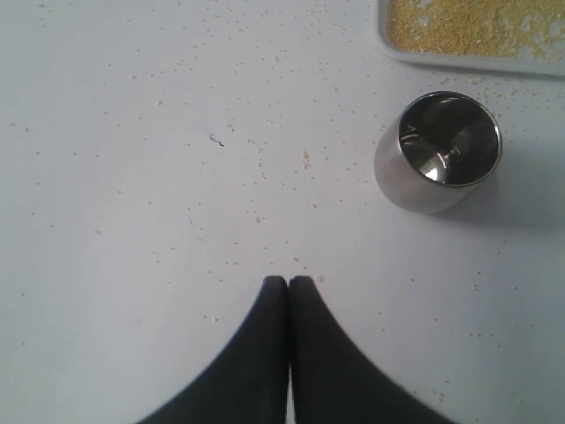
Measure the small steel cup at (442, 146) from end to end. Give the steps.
Actual size ≈ 8.6 cm
Endpoints: (390, 199), (482, 107)
Size in pixels = sqrt((482 - 390)^2 + (199 - 107)^2) = 130 px
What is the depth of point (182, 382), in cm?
29.3
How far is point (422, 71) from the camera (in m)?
0.375
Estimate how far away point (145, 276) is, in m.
0.315
